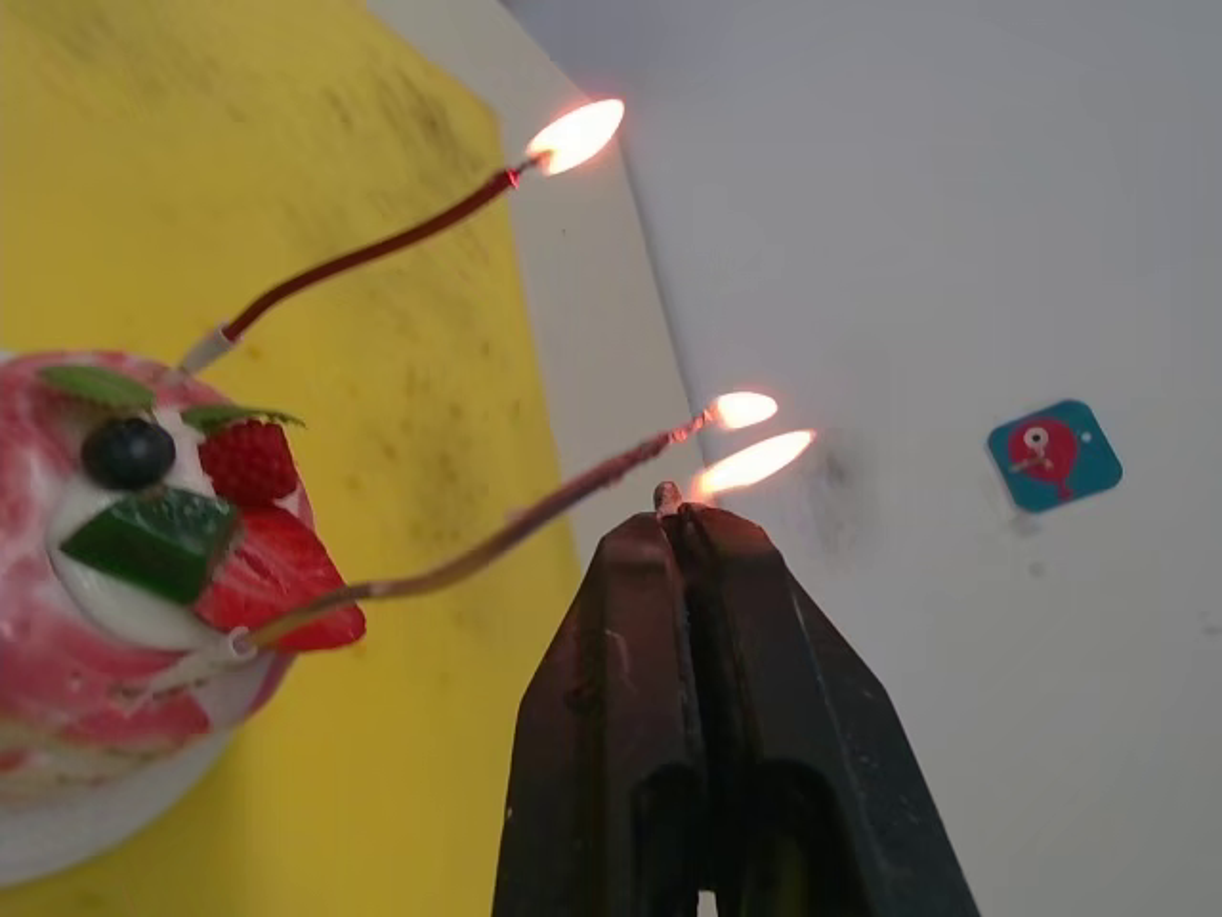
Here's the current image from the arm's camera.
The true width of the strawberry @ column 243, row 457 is 1.6 centimeters.
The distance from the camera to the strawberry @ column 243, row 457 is 14.8 centimeters.
